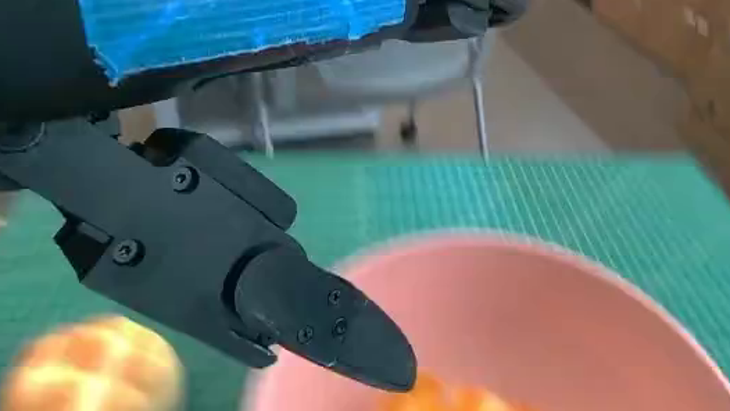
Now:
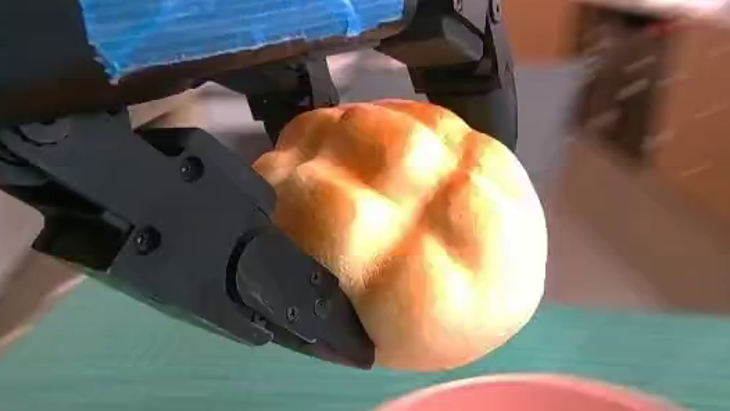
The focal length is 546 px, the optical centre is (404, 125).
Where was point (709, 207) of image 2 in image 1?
[645, 39]
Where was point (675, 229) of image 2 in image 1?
[611, 62]
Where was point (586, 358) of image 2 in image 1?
[519, 204]
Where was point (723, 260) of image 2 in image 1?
[652, 89]
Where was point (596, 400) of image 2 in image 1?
[520, 255]
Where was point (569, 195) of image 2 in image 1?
[515, 31]
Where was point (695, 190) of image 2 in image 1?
[634, 23]
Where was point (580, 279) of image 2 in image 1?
[522, 113]
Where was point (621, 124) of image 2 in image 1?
out of view
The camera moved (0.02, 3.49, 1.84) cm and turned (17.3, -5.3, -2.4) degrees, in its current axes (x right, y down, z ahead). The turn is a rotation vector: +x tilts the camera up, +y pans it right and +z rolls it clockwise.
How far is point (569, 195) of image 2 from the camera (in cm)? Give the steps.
Same point in image 1: (515, 31)
Lens distortion: small
Without the rotation = (515, 31) rotated by (-17.3, 5.3, 2.4) degrees = (569, 203)
Shift in y = 203 − 195 = 8 px, too small to triangulate
Estimated depth ≈ 226.6 cm
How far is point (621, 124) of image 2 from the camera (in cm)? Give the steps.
Same point in image 1: out of view, so can't triangulate
Estimated depth ≈ 281.4 cm
